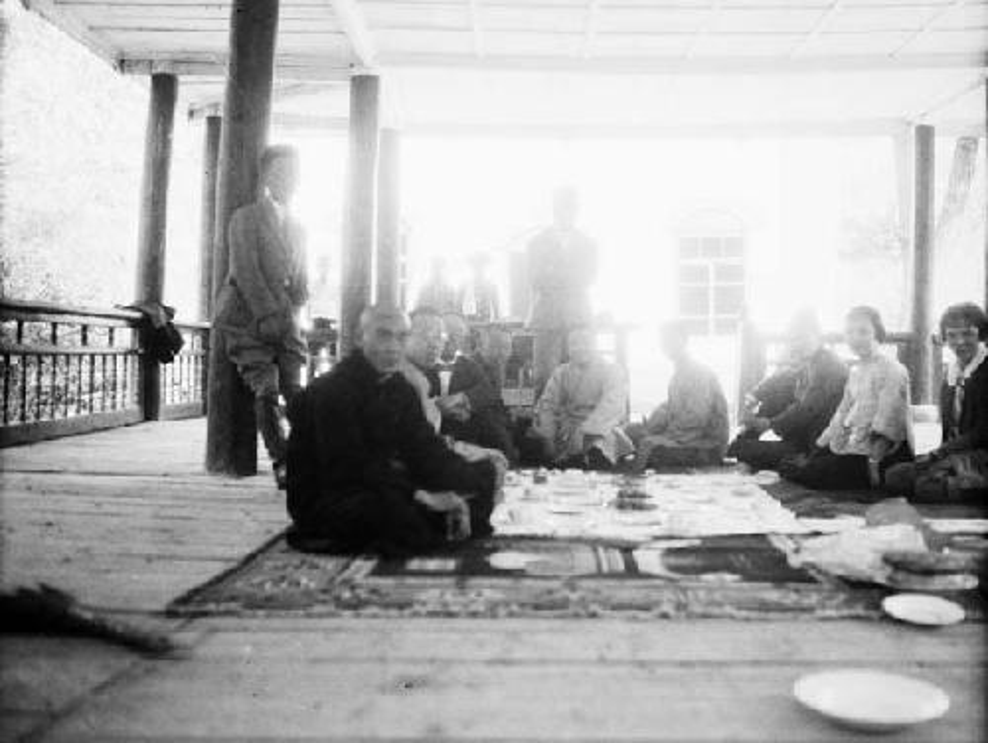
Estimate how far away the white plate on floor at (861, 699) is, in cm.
191.8
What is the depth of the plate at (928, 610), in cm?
264.5
